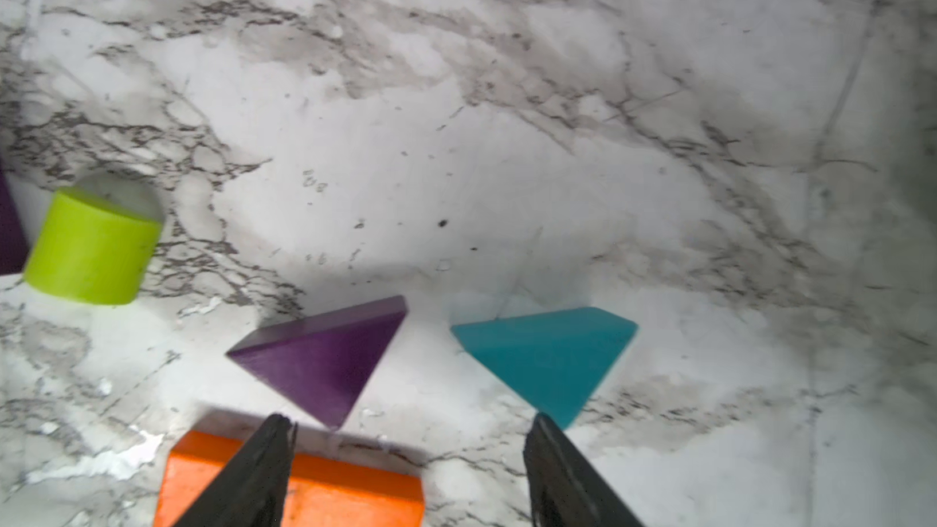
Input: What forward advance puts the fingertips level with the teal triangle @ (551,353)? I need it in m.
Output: 0.031m.
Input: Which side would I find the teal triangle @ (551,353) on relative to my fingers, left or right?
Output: Right.
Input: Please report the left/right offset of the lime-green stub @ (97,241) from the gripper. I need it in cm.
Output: Left by 10.5cm.
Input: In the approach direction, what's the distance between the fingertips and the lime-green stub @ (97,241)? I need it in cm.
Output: 4.8cm.
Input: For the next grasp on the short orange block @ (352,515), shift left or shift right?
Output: Left.
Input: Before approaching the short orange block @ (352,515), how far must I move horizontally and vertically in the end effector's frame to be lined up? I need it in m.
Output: Left by 0.022m, down by 0.056m.
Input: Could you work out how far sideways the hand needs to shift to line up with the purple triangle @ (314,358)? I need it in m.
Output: Left by 0.033m.
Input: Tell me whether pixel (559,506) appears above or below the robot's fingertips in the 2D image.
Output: Below.
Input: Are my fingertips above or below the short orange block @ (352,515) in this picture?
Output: Above.
